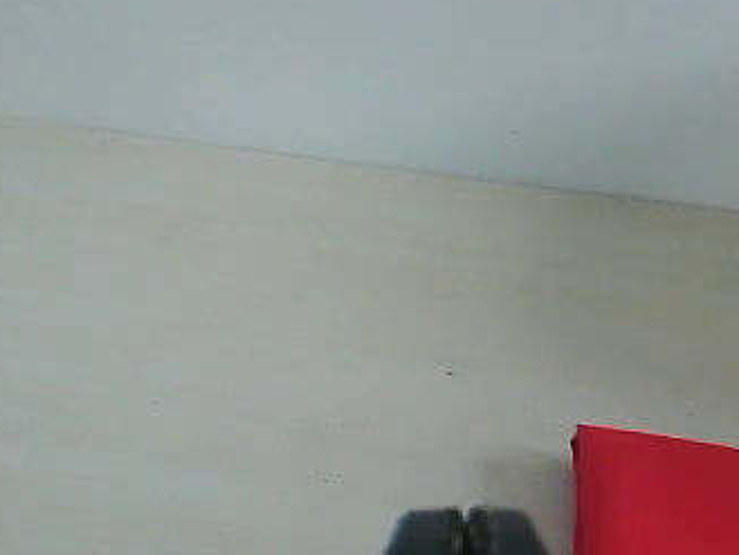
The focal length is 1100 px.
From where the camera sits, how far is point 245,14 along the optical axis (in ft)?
1.78

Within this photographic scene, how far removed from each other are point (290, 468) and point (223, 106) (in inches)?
10.28

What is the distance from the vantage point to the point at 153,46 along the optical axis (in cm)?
56.3

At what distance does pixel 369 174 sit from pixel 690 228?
163 mm

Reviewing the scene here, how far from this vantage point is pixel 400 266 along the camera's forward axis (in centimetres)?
48.1

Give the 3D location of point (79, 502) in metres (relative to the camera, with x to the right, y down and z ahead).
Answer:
(-0.088, 0.069, 0.348)

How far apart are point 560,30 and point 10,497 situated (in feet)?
1.04

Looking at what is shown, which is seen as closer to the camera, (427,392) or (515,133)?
(427,392)

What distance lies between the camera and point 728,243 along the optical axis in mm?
509

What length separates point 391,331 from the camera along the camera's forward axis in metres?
0.44

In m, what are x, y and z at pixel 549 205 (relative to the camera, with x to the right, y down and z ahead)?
(0.088, -0.035, 0.539)

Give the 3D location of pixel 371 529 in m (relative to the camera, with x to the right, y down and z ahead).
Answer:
(0.001, 0.077, 0.338)

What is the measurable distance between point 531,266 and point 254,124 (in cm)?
17.3

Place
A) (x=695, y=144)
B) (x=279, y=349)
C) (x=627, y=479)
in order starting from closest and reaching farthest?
(x=627, y=479) → (x=279, y=349) → (x=695, y=144)

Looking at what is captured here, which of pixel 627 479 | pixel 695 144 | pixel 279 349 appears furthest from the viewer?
pixel 695 144

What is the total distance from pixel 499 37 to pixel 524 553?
444mm

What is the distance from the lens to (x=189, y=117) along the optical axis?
0.58m

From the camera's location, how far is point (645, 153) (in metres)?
0.54

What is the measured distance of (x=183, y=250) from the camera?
1.598 ft

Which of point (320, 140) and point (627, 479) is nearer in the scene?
point (627, 479)

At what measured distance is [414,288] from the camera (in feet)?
1.53

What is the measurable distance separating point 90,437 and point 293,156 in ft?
0.78

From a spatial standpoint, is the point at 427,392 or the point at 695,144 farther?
the point at 695,144
